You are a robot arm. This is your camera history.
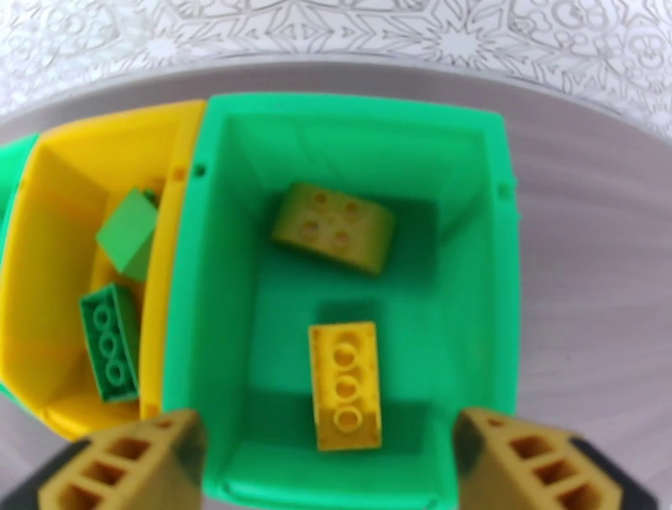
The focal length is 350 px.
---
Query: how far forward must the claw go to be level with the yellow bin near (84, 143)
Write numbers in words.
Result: Nine centimetres.
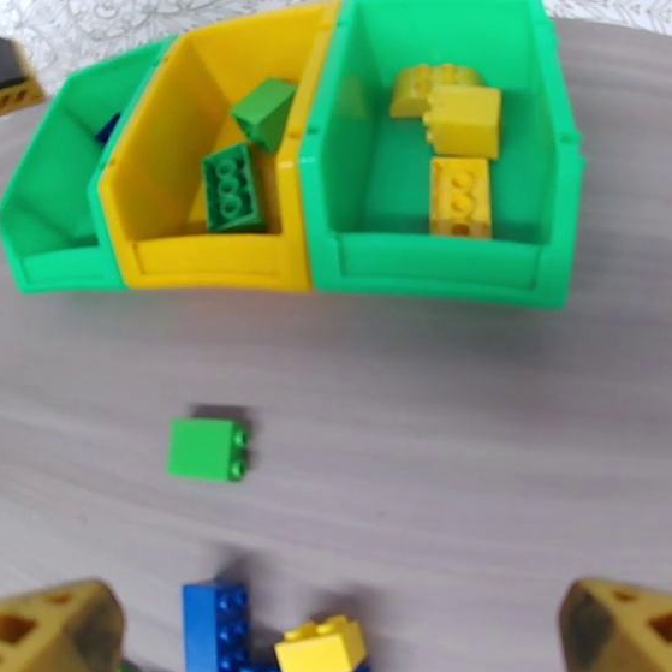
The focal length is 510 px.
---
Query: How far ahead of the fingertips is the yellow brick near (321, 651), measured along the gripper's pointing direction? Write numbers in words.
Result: Six centimetres.
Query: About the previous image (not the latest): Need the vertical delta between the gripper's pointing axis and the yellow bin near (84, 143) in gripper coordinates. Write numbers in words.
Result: Up: seven centimetres.
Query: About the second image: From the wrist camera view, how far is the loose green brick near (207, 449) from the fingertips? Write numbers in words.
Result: Eighteen centimetres.
